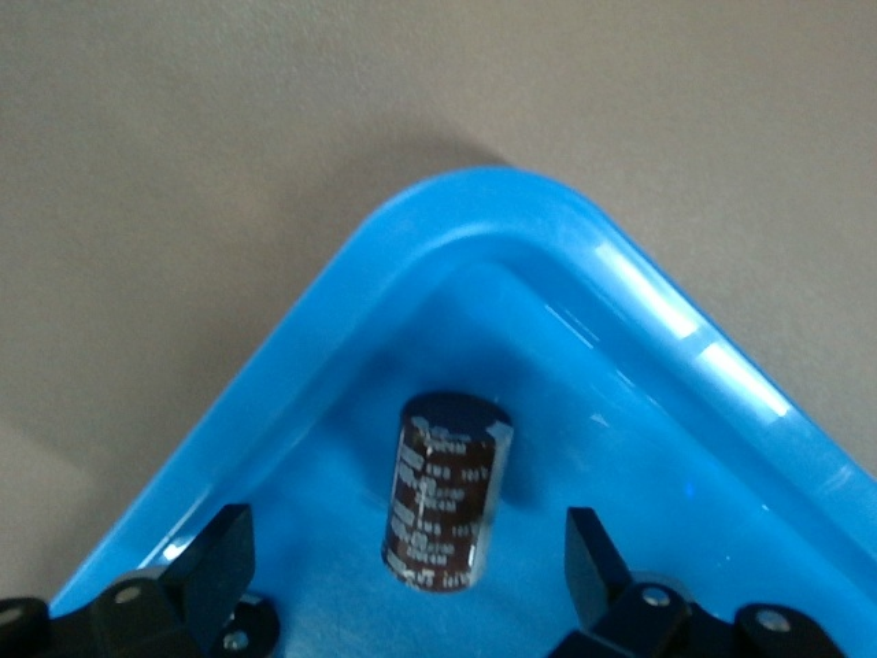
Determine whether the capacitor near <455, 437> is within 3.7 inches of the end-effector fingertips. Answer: yes
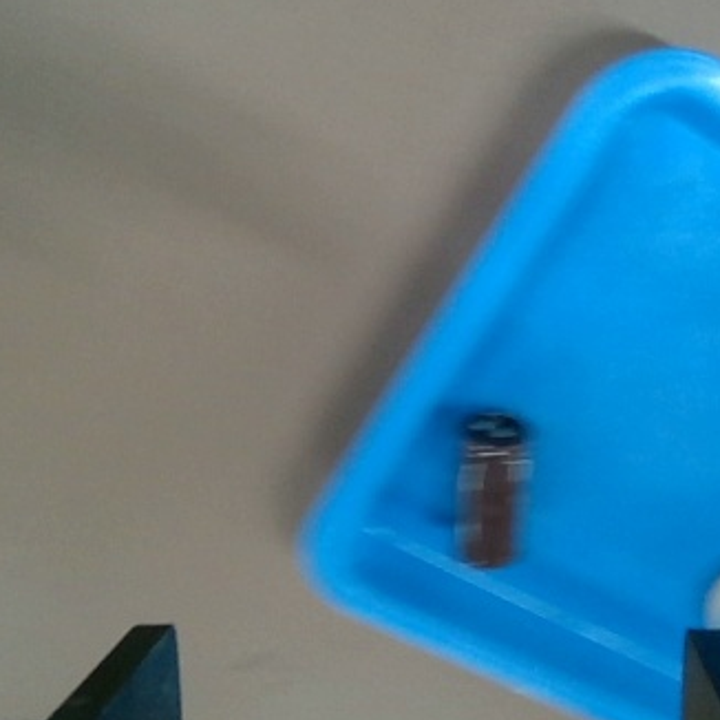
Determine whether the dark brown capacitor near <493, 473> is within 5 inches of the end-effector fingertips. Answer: no
